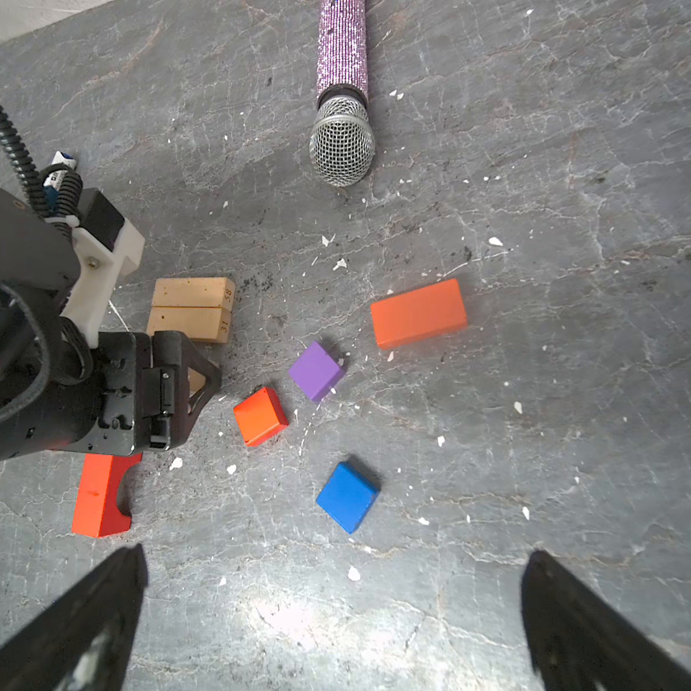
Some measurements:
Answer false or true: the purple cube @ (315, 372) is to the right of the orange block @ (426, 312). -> false
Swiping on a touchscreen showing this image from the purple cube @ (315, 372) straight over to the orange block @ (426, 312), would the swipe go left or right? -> right
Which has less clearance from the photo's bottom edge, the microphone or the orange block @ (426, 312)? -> the orange block
